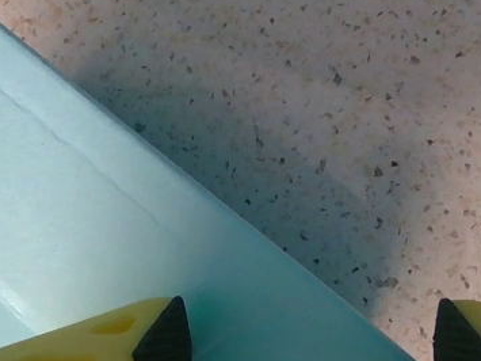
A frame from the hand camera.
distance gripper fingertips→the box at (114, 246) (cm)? 3.9
